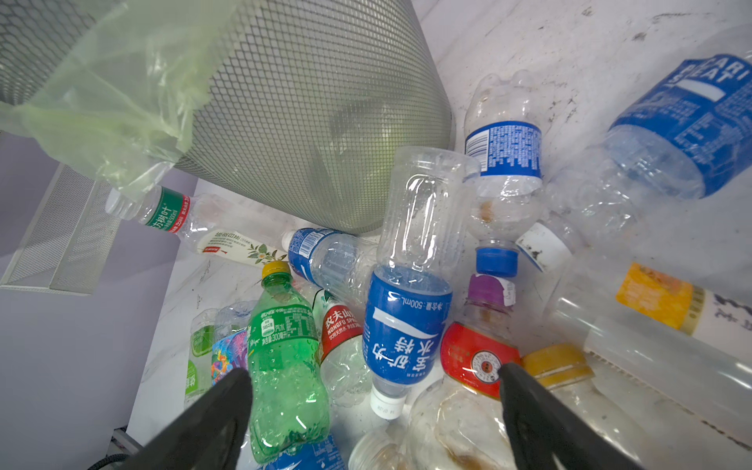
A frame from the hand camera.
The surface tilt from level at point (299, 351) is 63 degrees.
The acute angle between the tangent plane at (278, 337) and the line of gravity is 47 degrees.
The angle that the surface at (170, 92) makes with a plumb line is 2 degrees.
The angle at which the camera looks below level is 52 degrees.
